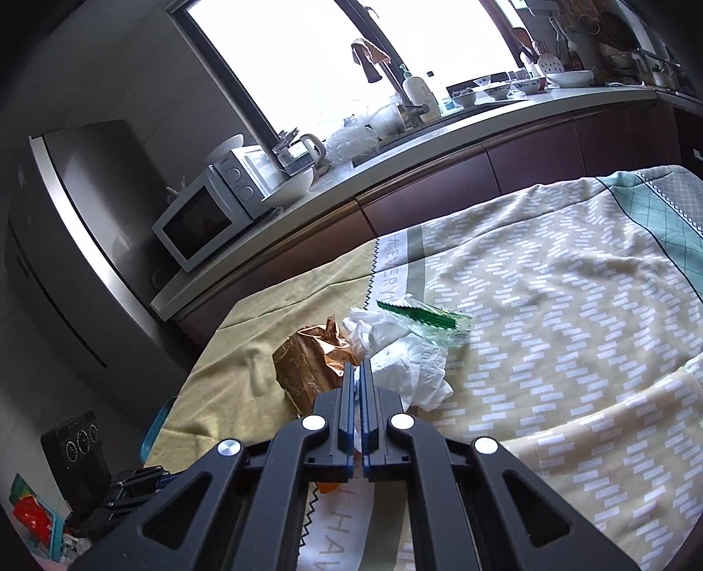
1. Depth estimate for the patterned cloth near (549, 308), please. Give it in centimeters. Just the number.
17.7
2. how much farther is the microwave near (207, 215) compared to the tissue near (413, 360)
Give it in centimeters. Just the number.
62.0
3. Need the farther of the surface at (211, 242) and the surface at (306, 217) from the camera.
surface at (211, 242)
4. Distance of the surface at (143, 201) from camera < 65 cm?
nope
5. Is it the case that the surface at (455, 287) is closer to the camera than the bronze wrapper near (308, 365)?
nope
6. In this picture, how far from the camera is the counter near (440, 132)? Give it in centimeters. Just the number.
52.5
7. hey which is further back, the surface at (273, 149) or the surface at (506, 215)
surface at (273, 149)
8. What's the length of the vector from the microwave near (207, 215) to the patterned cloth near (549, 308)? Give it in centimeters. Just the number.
94.1
